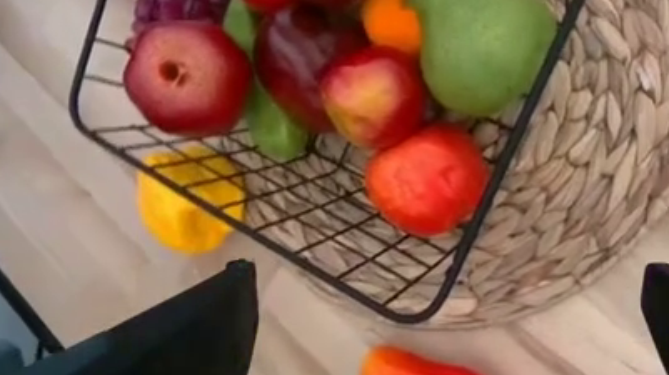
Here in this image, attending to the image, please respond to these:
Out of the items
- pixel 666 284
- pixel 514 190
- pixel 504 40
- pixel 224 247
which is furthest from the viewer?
pixel 224 247

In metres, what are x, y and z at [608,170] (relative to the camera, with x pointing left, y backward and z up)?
(-0.180, -0.334, 0.011)

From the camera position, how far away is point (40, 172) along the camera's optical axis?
612mm

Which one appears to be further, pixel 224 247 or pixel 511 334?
pixel 224 247

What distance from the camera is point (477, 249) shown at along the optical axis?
373mm

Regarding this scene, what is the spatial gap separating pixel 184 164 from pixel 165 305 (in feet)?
1.237

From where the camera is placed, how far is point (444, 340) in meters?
0.398

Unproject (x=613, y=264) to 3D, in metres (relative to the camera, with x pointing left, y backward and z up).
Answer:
(-0.185, -0.337, -0.051)

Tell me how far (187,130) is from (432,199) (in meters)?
0.170

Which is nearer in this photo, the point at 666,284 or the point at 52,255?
the point at 666,284

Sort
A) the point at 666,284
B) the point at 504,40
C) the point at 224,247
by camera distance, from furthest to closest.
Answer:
the point at 224,247
the point at 504,40
the point at 666,284

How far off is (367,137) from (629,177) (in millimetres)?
173

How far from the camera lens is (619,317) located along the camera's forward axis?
0.339 meters

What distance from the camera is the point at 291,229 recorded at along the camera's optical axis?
0.453 metres

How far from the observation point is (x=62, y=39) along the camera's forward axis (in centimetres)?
59.5

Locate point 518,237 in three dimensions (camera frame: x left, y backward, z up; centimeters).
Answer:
(-12.7, -36.0, -3.5)

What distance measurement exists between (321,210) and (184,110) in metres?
0.134

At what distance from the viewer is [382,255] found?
41.1 cm

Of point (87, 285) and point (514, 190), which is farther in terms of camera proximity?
point (87, 285)

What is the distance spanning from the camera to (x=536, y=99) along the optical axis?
0.790ft

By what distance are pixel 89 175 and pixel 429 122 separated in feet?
1.278

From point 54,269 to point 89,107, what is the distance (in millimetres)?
172

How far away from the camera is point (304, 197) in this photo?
44.4cm
